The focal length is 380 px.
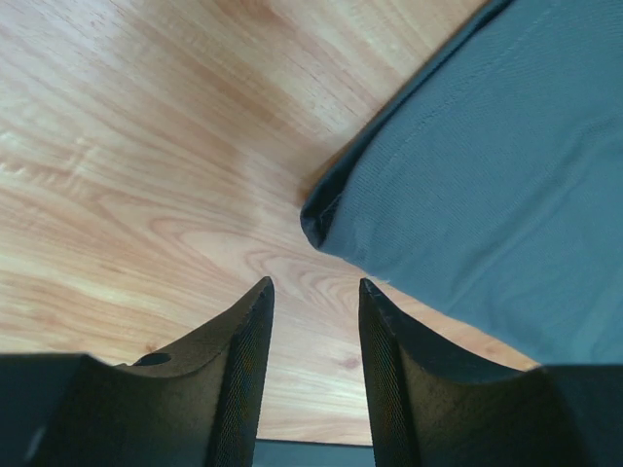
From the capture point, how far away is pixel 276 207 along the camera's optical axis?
15.5cm

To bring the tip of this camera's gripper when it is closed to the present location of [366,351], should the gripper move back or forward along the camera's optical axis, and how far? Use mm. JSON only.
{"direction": "back", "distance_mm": 28}

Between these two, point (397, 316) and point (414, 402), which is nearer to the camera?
point (414, 402)

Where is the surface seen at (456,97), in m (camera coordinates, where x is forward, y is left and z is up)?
(0.141, -0.051, 0.052)

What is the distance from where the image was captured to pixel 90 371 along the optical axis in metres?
0.035

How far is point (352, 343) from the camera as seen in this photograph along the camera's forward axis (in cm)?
24.3

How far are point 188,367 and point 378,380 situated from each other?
5.4 cm

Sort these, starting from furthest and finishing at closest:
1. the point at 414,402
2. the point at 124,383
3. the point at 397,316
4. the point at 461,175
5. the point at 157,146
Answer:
the point at 461,175
the point at 157,146
the point at 397,316
the point at 414,402
the point at 124,383

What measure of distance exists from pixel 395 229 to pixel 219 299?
91 millimetres

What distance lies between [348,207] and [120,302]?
10.9 cm

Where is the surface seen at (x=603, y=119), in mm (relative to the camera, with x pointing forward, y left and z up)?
(167, -127, 52)

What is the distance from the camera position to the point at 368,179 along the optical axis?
0.508 ft

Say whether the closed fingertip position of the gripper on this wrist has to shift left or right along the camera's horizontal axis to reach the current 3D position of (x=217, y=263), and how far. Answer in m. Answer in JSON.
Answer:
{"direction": "left", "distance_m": 0.043}

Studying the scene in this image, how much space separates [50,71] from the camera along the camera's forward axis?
10.4 centimetres

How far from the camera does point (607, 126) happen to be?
17.1 centimetres

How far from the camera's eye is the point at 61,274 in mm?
150

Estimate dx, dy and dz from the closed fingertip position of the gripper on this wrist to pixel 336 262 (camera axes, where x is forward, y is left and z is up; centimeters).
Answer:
(3.8, -1.0, 0.8)

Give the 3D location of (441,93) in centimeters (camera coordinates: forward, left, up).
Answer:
(13.8, -4.5, 5.2)

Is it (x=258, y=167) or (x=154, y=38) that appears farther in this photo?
(x=258, y=167)

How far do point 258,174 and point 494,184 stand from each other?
111 millimetres

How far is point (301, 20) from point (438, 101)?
2.32 inches

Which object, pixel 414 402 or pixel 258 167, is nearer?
pixel 414 402

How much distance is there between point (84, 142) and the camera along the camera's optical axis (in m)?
0.118

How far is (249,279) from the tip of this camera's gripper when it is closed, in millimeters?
43

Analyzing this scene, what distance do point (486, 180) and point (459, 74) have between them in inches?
2.29

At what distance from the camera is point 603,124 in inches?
6.64

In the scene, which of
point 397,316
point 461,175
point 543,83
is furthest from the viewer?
point 461,175
